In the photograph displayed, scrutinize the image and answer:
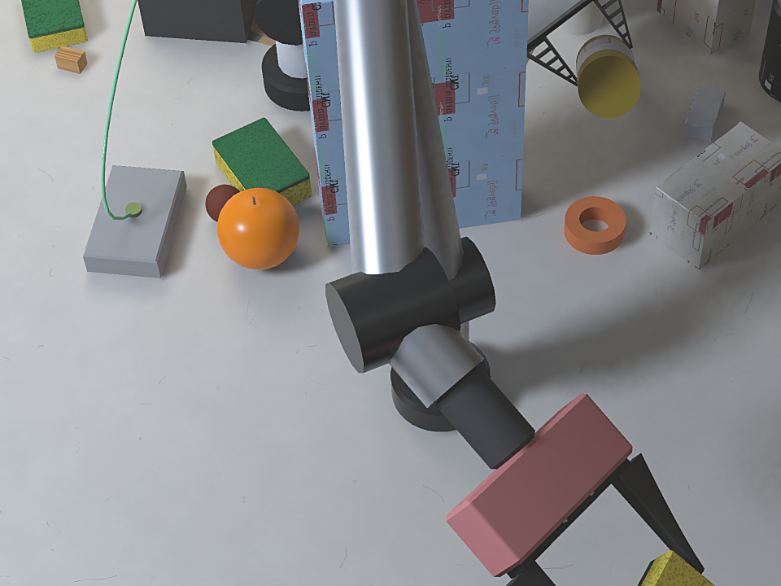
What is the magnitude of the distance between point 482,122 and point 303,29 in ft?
0.66

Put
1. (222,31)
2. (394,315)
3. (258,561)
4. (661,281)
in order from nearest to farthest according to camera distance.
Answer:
1. (394,315)
2. (258,561)
3. (661,281)
4. (222,31)

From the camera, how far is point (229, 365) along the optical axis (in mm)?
1580

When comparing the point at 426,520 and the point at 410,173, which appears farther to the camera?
the point at 426,520

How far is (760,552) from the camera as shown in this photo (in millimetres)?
1437

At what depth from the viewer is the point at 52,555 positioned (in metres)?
1.46

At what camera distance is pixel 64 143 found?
1.77m

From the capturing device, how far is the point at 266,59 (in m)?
1.78

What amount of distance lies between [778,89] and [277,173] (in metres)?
0.54

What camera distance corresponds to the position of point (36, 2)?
1.86 metres

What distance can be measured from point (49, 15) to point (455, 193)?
1.773 feet

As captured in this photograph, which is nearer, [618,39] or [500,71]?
[500,71]

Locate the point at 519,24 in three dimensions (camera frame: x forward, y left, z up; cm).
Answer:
(146.3, -11.4, 23.7)

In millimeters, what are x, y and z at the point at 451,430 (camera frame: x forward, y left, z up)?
(1520, -56, -126)

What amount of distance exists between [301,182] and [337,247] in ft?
0.25

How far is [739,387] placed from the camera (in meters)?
1.54

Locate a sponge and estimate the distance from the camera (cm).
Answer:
[261, 162], 169.2 cm

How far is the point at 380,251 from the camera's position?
3.863 feet
